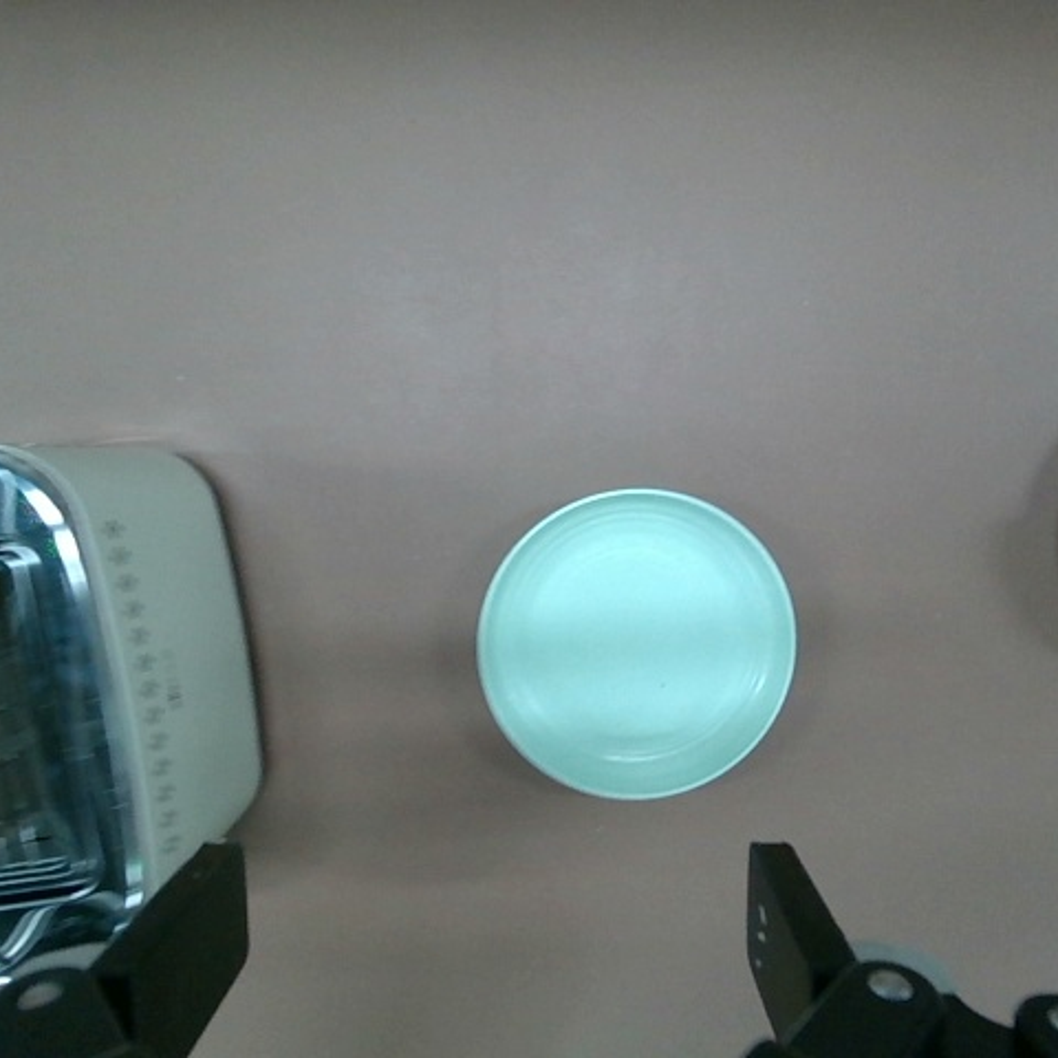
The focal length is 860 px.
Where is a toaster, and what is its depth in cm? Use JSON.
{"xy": [49, 717], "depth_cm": 38.1}
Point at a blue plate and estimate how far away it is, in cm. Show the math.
Location: (638, 627)
Opposite edges: (479, 644), (794, 644)
Span in the image = 794 - 479 = 315 px
Actual span ~ 20.0 cm
Depth = focal length * actual span / span in the image = 860 * 20.0 / 315 = 54.6 cm
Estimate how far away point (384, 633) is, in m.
0.560
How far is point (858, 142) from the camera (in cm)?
52.5
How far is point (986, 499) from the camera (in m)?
0.549
